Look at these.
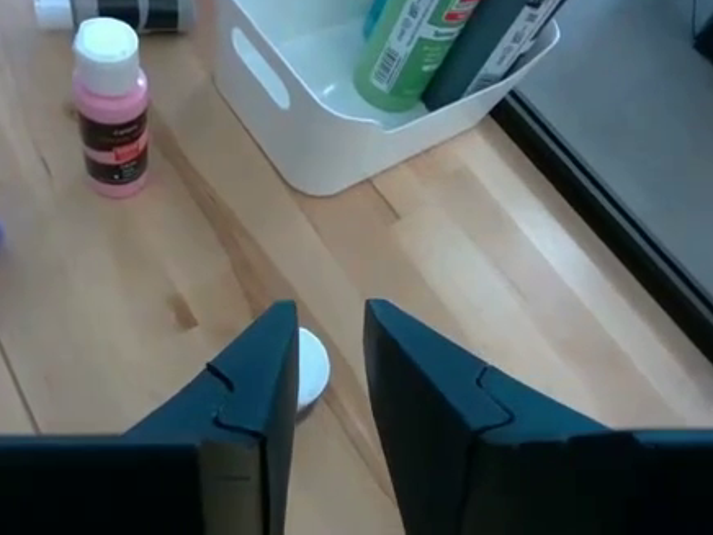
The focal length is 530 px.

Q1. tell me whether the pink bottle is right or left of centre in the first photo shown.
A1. left

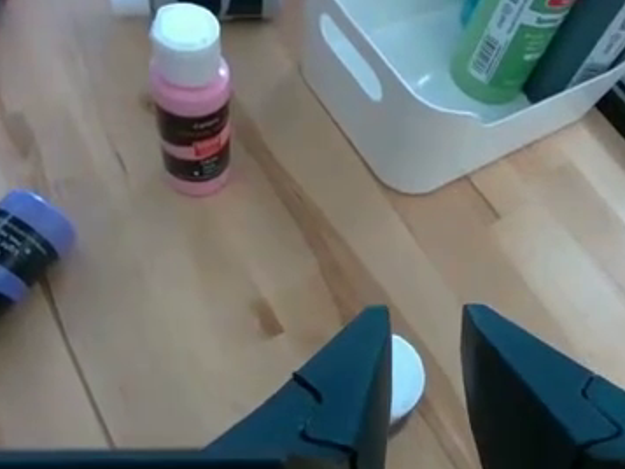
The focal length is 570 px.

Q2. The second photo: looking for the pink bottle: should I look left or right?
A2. left

